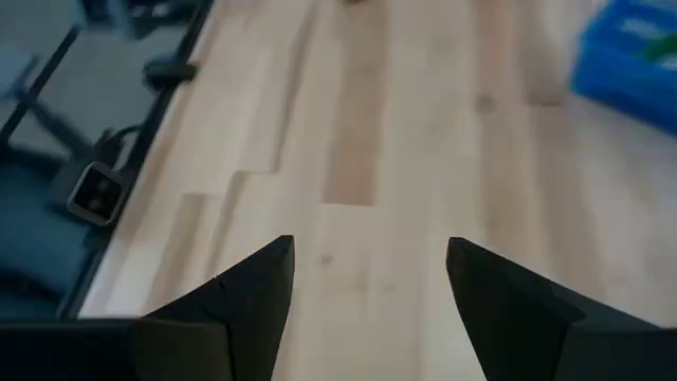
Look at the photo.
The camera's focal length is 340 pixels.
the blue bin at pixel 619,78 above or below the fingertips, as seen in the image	above
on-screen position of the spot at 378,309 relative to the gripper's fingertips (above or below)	below
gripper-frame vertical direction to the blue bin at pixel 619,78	up
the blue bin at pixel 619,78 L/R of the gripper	right
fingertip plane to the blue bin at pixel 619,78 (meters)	0.200
